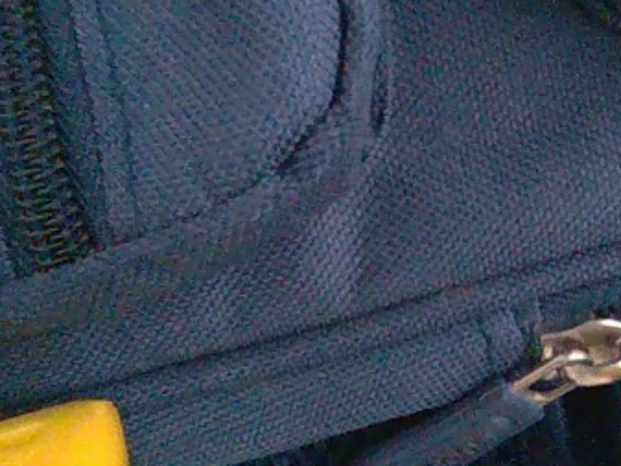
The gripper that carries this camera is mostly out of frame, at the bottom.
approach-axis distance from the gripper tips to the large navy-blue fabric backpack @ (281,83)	0.5 cm
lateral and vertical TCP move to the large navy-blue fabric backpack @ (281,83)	left: 1.3 cm, up: 4.7 cm
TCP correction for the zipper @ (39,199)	left: 4.1 cm, up: 3.4 cm
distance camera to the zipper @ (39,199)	8.3 cm
